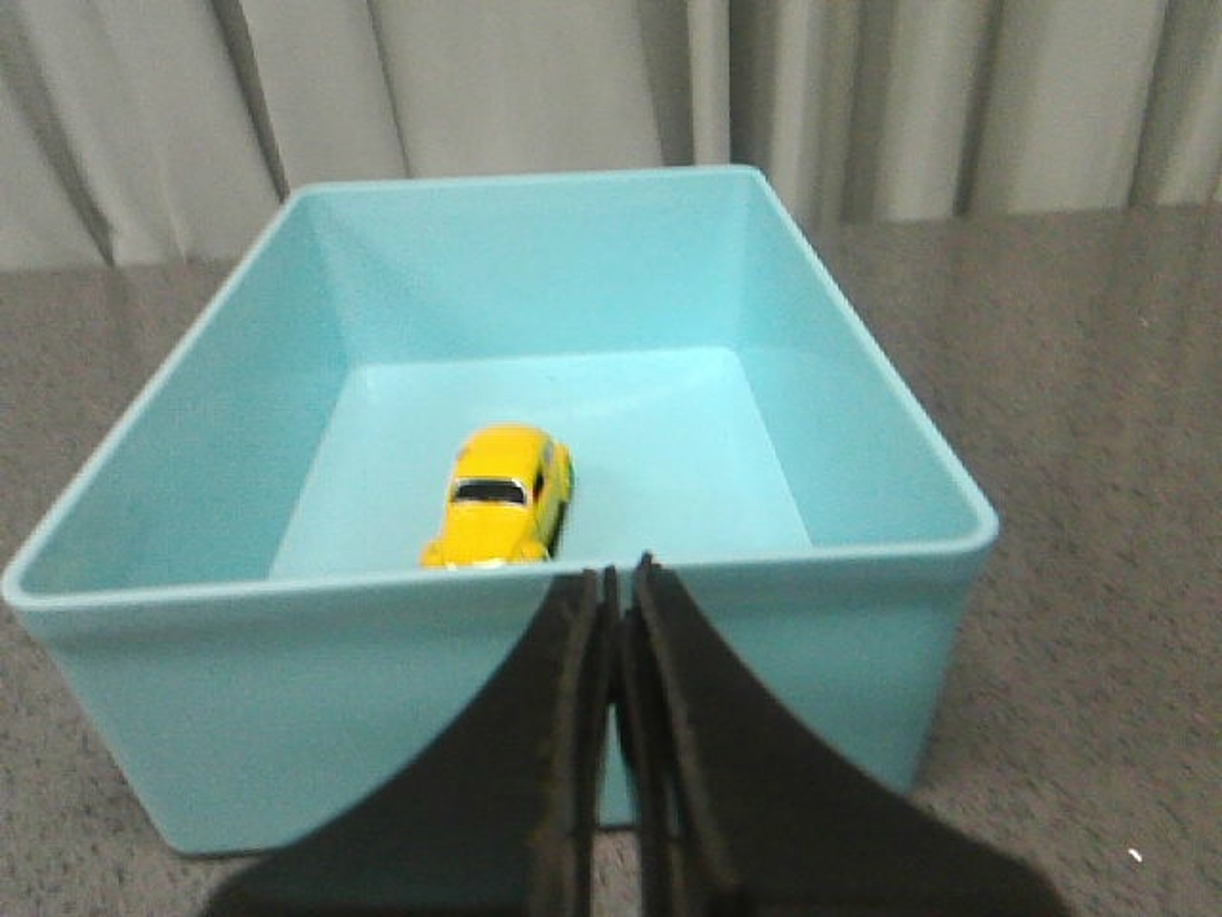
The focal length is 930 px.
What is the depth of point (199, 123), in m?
0.629
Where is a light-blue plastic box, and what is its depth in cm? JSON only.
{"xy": [226, 597], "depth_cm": 21.6}
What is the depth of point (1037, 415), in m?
0.465
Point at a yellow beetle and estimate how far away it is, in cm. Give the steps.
Pixel: (510, 482)
Edge pixels: (449, 485), (558, 526)
Apparent span = sqrt((558 - 449)^2 + (526 - 485)^2) = 116 px
True span: about 4.7 cm
Distance from the camera = focal length * true span / apparent span = 930 * 4.7 / 116 = 37.7 cm
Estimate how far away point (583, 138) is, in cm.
66.4
